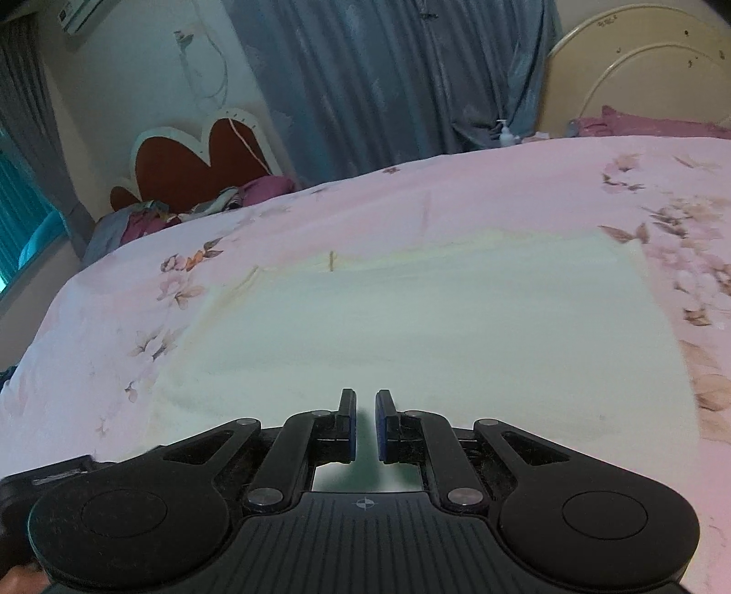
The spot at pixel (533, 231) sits 26.0 cm from the camera.
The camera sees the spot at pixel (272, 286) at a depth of 31.8 cm.
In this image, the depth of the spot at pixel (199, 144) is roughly 149.0 cm.
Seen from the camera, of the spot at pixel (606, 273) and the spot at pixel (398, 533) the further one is the spot at pixel (606, 273).
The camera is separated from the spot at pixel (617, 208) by 25.1 cm.
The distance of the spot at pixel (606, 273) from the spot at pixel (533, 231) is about 7.8 cm.
